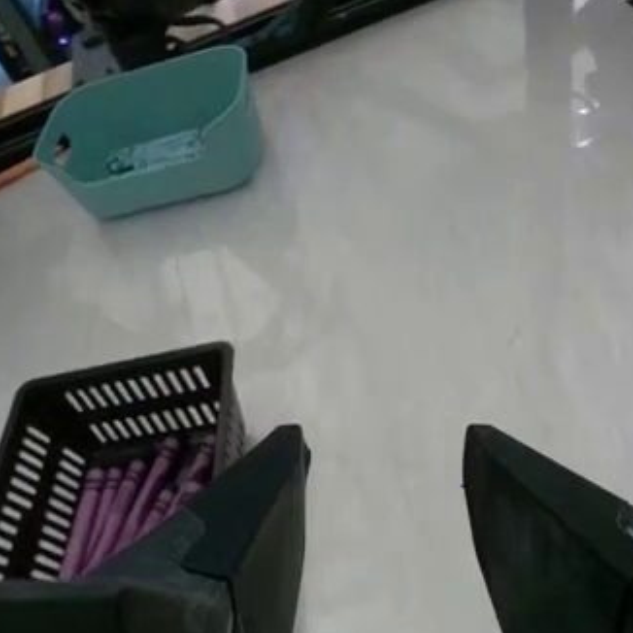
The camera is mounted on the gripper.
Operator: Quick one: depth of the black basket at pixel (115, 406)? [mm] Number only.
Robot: 320
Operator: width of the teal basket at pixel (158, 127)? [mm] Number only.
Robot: 160
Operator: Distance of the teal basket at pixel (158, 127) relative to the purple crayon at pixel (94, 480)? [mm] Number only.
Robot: 320
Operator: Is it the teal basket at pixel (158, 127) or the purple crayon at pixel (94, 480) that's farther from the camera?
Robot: teal basket
